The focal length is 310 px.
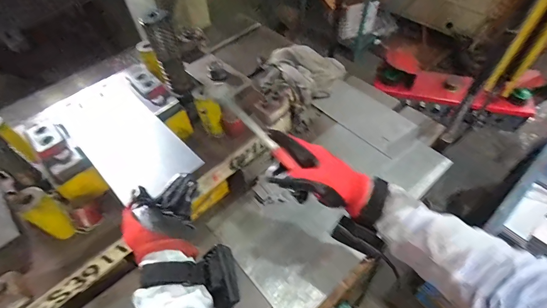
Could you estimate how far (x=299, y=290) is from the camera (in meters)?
0.55

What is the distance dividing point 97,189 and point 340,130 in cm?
53.7

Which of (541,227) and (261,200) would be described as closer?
(261,200)

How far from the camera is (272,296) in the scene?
0.54 m

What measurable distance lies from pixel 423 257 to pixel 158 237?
1.037 feet

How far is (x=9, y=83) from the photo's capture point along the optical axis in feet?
6.42

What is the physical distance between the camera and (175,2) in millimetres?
971

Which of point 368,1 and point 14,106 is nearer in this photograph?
point 14,106

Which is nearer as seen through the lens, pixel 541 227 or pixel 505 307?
pixel 505 307

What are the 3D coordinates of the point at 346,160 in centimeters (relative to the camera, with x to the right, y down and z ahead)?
(17.0, 1.5, 71.6)

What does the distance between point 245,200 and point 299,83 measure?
13.91 inches

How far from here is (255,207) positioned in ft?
2.15

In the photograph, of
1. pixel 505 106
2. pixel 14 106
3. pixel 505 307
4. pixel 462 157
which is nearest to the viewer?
pixel 505 307

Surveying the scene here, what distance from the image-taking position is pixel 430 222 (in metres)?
0.37

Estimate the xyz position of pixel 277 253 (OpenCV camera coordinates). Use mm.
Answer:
(9, 192, 590)

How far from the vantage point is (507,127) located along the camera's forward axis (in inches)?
47.67

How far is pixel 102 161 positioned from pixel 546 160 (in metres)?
1.91

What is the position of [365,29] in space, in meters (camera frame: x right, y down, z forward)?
(0.798, -1.078, 2.639)

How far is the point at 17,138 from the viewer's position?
54.7 cm

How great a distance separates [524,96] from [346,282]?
39.35 inches

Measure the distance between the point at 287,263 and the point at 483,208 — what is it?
5.793 ft

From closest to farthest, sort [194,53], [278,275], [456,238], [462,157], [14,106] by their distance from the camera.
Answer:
[456,238] < [278,275] < [194,53] < [14,106] < [462,157]

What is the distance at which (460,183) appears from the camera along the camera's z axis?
5.855 ft
